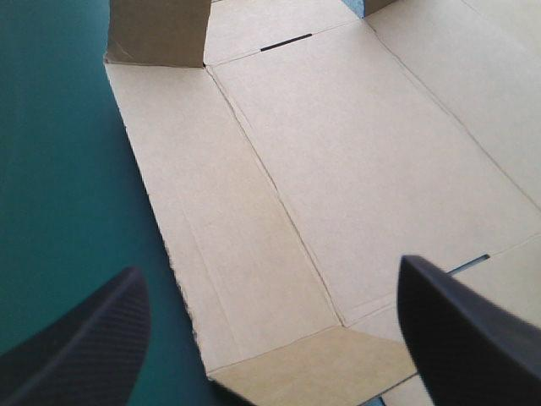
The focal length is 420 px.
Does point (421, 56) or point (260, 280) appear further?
point (421, 56)

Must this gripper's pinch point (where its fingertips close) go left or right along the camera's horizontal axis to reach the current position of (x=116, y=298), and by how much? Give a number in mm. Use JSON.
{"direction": "left", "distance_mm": 36}

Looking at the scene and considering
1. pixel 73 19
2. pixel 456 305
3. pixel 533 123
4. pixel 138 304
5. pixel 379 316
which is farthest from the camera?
pixel 73 19

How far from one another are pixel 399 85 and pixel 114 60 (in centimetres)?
27.8

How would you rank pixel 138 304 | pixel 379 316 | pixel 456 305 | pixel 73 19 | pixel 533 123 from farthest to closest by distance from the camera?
pixel 73 19 > pixel 533 123 > pixel 379 316 > pixel 138 304 > pixel 456 305

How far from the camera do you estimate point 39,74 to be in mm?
423

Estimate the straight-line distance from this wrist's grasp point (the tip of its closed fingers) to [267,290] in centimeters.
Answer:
18.1

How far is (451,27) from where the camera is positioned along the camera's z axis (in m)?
0.461

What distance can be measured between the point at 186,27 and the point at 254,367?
29.7 centimetres

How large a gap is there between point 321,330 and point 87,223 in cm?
19.3

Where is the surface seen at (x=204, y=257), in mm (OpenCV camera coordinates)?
(-46, 56, 308)

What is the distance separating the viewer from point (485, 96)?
40.3 cm

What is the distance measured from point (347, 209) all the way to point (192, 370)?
0.531 ft

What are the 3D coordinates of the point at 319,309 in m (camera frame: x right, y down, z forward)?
(0.036, 0.087, 0.288)

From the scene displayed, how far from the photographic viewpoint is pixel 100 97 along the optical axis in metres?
0.404

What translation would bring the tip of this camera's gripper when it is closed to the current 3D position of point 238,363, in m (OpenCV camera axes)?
(-0.019, 0.083, 0.146)

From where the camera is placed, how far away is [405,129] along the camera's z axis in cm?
38.0

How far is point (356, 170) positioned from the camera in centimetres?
35.5

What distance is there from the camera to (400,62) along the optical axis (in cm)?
43.3

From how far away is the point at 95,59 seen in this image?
0.435m

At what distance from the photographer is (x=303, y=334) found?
27.9cm

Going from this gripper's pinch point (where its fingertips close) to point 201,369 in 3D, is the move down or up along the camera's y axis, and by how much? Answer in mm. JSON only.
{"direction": "down", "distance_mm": 87}

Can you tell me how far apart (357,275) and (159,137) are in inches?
8.16

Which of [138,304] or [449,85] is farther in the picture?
[449,85]

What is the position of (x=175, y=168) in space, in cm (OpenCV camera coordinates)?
(-7.8, -1.1, 35.5)

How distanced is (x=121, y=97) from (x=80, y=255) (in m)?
0.161

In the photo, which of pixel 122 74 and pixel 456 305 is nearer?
pixel 456 305
